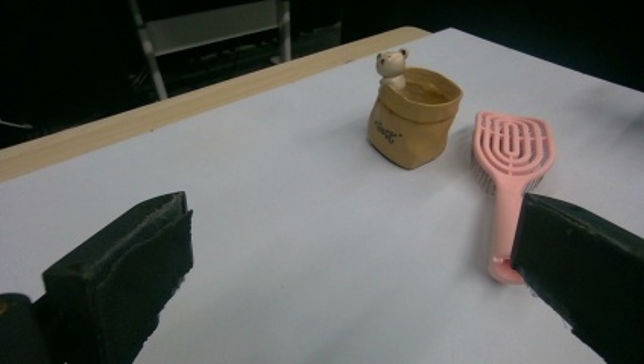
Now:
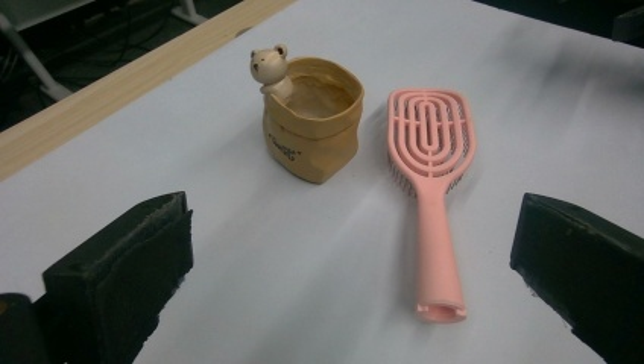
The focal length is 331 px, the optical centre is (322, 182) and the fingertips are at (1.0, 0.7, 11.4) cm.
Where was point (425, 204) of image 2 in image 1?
[504, 193]
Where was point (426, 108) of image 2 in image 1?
[509, 127]
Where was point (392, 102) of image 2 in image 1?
[480, 117]
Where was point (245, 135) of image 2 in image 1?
[348, 128]
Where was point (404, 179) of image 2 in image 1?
[484, 177]
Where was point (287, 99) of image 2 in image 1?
[400, 91]
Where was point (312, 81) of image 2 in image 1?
[416, 88]
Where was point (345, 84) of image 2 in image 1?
[446, 91]
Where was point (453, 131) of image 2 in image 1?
[534, 144]
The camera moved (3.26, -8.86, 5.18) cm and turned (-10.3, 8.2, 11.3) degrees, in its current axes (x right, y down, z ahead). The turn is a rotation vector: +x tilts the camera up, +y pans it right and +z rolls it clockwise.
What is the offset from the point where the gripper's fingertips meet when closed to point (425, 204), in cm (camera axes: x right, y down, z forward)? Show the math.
Same point in image 1: (504, 193)
Lens distortion: small
Without the rotation = (504, 193) rotated by (10.3, -8.2, -11.3) degrees = (442, 105)
Disparity in y = 105 - 204 = -99 px
Pixels from centre = 105 - 182 = -77 px
Depth = (focal length * move down - pixels from centre * move ahead) / disparity = (331 * (-8.86) - (-77) * 5.18) / (-99) = (-2932.66 - (-398.86)) / (-99) = -2533.8 / (-99) = 25.6 cm
Right of the camera = (x - centre x) * depth / focal length = (425 - 322) * 25.6 / 331 = 8.0 cm
Down from the camera = (y - centre y) * depth / focal length = (204 - 182) * 25.6 / 331 = 1.7 cm
Offset = (right, down, depth) - fingertips = (8.0, 1.7, 25.6) - (1.0, 0.7, 11.4) = (7.0, 1.0, 14.2) cm
Between the fingers? no
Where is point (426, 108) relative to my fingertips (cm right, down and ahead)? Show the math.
Same point in image 1: (509, 127)
Lens distortion: small
Without the rotation = (509, 127) rotated by (10.3, -8.2, -11.3) degrees = (440, 38)
Disparity in y = 38 - 108 = -70 px
Pixels from centre = 38 - 182 = -144 px
Depth = (focal length * move down - pixels from centre * move ahead) / disparity = (331 * (-8.86) - (-144) * 5.18) / (-70) = (-2932.66 - (-745.92)) / (-70) = -2186.74 / (-70) = 31.2 cm
Right of the camera = (x - centre x) * depth / focal length = (426 - 322) * 31.2 / 331 = 9.8 cm
Down from the camera = (y - centre y) * depth / focal length = (108 - 182) * 31.2 / 331 = -7.0 cm
Offset = (right, down, depth) - fingertips = (9.8, -7.0, 31.2) - (1.0, 0.7, 11.4) = (8.8, -7.7, 19.8) cm
Between the fingers? no
